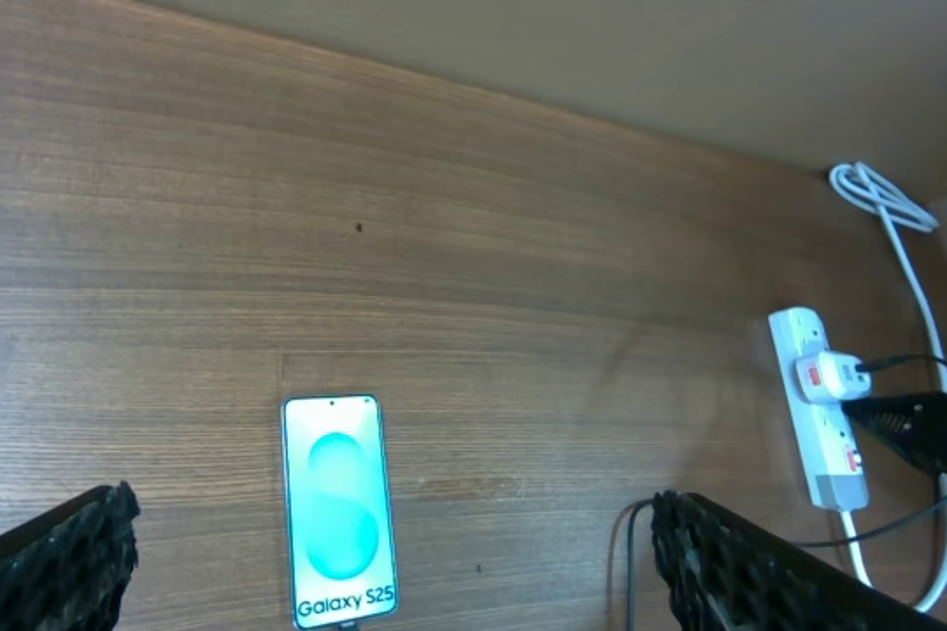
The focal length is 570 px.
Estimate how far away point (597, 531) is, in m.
0.453
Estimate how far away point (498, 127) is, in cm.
55.1
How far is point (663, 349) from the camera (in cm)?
54.2
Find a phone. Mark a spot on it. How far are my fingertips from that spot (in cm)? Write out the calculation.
Where the fingertips would meet: at (398, 518), depth ≈ 9.5 cm
Phone: at (339, 502), depth ≈ 37.9 cm
Ahead = object depth - fingertip depth = 37.9 - 9.5 = 28.4 cm
Right of the fingertips ≈ -4.2 cm
Down from the fingertips ≈ 9.0 cm
Straight-line distance = √(ahead² + right² + down²) = √(28.4² + (-4.2)² + 9.0²) = 30.1 cm
